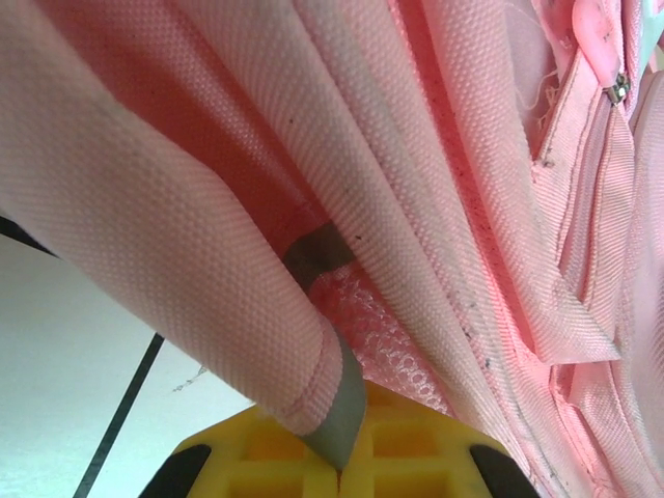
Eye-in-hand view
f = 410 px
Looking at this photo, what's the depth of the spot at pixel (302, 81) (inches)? I'd say 2.7in.
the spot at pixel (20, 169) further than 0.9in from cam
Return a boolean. True
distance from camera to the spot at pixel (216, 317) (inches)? The spot at pixel (216, 317) sits about 2.4in away.
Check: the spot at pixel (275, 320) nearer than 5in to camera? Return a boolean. True
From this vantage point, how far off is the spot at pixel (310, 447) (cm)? Roughly 6.0cm.
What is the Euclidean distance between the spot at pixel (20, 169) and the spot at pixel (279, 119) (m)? Approximately 0.039m.
